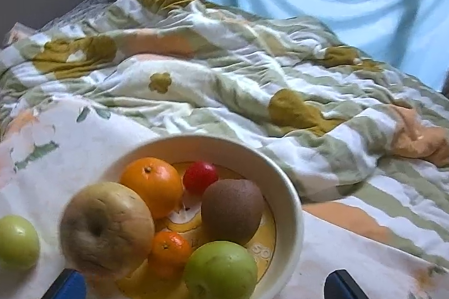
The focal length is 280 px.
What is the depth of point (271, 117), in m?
0.628
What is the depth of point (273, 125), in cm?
62.5
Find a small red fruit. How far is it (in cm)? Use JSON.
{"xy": [198, 175], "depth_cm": 26.9}
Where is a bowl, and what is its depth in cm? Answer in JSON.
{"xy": [252, 165], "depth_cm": 28.0}
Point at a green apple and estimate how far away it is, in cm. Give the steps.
Position in the image: (219, 275)
Opposite edges: (194, 298), (249, 252)
Apparent size = sqrt((249 - 194)^2 + (298 - 252)^2) = 72 px
True size ≈ 5.1 cm
Depth = focal length * true size / apparent size = 280 * 5.1 / 72 = 19.8 cm
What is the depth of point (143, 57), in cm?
79.5
